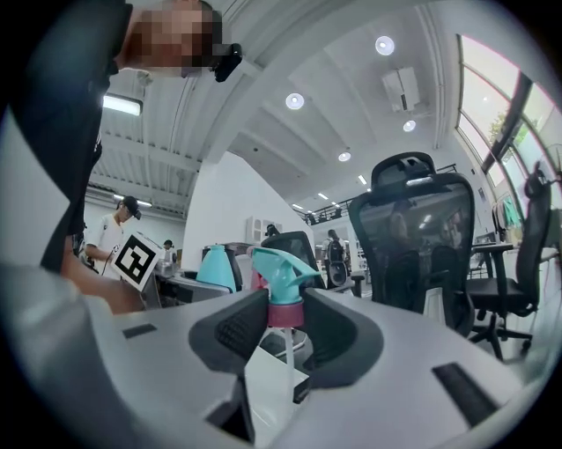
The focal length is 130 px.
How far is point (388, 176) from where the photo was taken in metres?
0.42

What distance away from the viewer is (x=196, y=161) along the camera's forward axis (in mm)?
2152

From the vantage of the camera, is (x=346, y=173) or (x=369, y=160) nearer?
(x=369, y=160)

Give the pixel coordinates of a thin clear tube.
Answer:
(290, 356)

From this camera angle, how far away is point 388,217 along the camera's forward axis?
0.39 metres

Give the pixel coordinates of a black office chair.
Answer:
(421, 241)

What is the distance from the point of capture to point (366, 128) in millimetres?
3551

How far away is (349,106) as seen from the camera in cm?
292.2

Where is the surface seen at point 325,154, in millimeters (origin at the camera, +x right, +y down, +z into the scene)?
(1798, -2870, 4880)

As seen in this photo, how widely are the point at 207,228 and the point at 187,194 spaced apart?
2.40 m

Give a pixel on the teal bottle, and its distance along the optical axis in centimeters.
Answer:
(217,266), 21.7 centimeters

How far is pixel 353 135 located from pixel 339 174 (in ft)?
5.95

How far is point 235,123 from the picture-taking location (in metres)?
1.30

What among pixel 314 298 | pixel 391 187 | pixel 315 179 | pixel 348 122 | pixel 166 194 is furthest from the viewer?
pixel 315 179

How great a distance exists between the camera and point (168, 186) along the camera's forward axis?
280.5cm

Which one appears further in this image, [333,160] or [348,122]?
[333,160]

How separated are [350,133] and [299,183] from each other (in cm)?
323.0

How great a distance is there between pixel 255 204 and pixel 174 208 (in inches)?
102.84

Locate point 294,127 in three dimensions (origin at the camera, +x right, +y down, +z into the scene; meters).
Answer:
(0.412, -3.135, 3.691)

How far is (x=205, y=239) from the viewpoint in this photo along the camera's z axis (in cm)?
168.3
